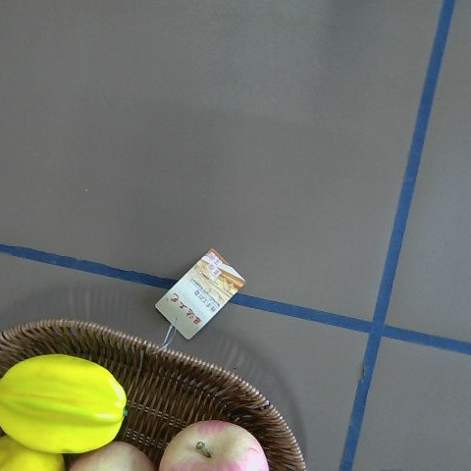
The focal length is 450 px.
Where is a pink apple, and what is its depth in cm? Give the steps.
Pixel: (210, 445)
Edge pixels: (167, 445), (260, 445)
Size in the image = 260 - 167 = 93 px
Physical size ≈ 7.0 cm
Depth = focal length * physical size / size in the image = 450 * 7.0 / 93 = 33.9 cm
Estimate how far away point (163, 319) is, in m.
0.40
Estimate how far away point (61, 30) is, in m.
0.41
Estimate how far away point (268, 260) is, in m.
0.39
